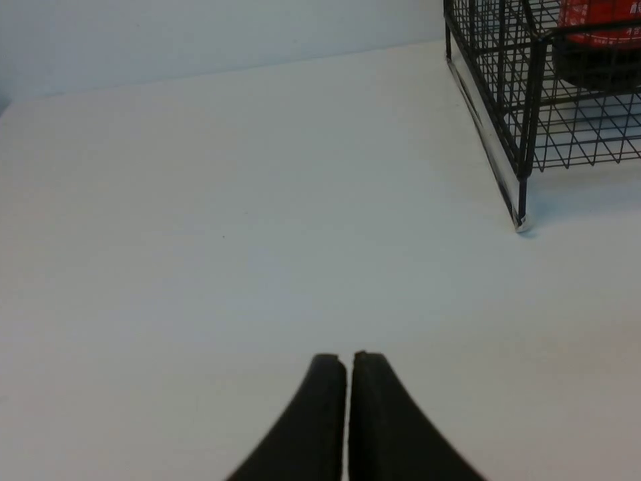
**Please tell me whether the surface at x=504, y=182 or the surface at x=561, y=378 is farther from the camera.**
The surface at x=504, y=182.

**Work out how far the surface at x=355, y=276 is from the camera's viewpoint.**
38.3 cm.

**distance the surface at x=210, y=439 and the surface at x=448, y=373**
12.8 cm.

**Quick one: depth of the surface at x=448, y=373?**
31.6 cm.

